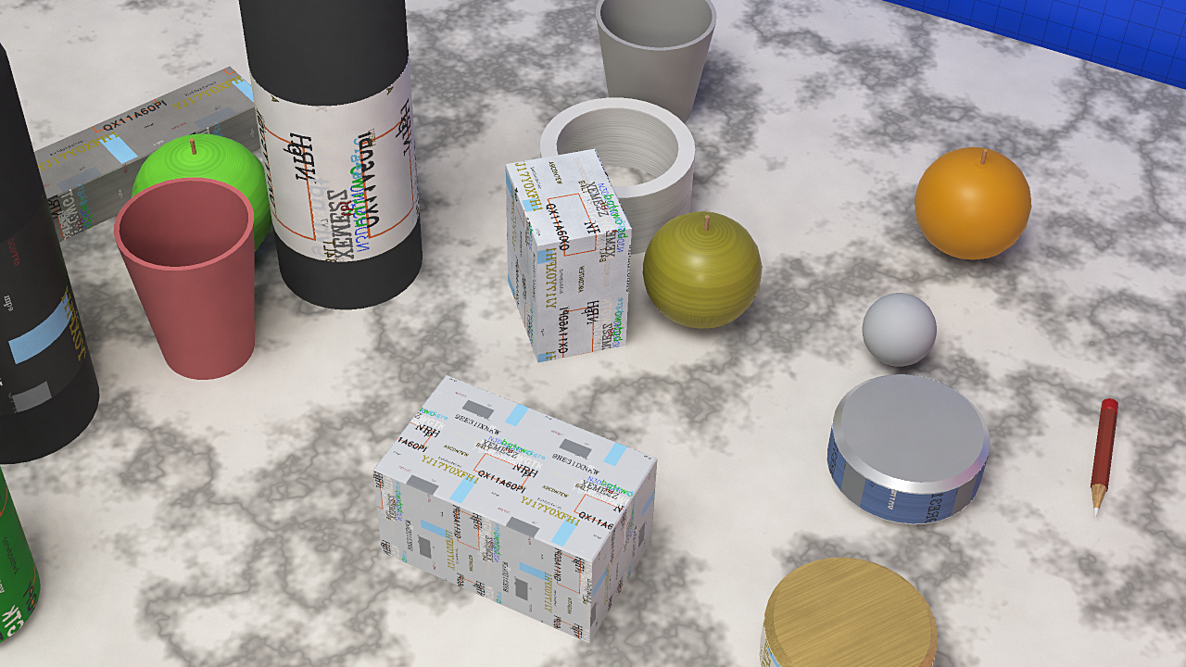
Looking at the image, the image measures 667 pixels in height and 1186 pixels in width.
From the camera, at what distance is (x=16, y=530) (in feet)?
2.761

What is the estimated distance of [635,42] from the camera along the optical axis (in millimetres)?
1168

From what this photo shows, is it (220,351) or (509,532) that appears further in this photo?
(220,351)

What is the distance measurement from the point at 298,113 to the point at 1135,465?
501 millimetres

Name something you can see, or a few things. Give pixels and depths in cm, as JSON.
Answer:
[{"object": "ball", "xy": [899, 329], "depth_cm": 98.2}]

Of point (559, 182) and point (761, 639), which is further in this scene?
point (559, 182)

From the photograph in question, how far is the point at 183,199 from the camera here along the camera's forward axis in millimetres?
971

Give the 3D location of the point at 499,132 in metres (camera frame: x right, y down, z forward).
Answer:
(-0.062, -0.134, 1.152)

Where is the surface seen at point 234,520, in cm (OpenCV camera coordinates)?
(-19.2, 10.0, 92.3)

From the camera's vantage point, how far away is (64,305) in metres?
0.910

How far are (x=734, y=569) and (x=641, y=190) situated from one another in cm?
25.4

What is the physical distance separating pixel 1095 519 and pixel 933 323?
0.468 feet

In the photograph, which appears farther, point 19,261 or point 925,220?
point 925,220

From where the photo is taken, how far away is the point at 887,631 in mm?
841

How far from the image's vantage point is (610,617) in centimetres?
88.5

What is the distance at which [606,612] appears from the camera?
0.883 m

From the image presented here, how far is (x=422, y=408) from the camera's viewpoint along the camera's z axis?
88.9cm

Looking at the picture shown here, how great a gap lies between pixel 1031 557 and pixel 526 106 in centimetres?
46.6
